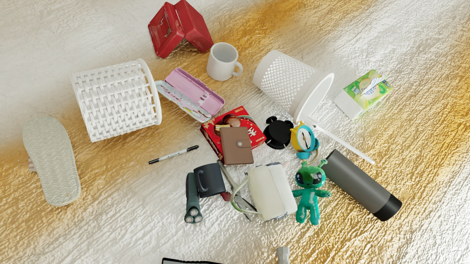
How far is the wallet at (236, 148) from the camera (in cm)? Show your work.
Edge pixels: (236, 127), (236, 164)
Physical size across the line of sight ~ 10.8 cm
Size in pixels = 164 - 127 = 37 px
Focal length ~ 340 px
Depth = focal length * physical size / size in pixels = 340 * 10.8 / 37 = 99.2 cm
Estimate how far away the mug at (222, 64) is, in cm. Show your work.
Edge pixels: (224, 42), (224, 81)
Physical size across the line of sight ~ 12.9 cm
Size in pixels = 81 - 42 = 39 px
Depth = focal length * physical size / size in pixels = 340 * 12.9 / 39 = 112.5 cm
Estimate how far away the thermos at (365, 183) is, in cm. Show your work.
Edge pixels: (326, 157), (395, 213)
Physical size across the line of sight ~ 26.7 cm
Size in pixels = sqrt((395 - 326)**2 + (213 - 157)**2) = 89 px
Depth = focal length * physical size / size in pixels = 340 * 26.7 / 89 = 102.0 cm
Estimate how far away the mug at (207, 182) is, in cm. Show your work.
Edge pixels: (204, 164), (213, 195)
Physical size across the line of sight ~ 8.4 cm
Size in pixels = sqrt((213 - 204)**2 + (195 - 164)**2) = 32 px
Depth = focal length * physical size / size in pixels = 340 * 8.4 / 32 = 89.2 cm
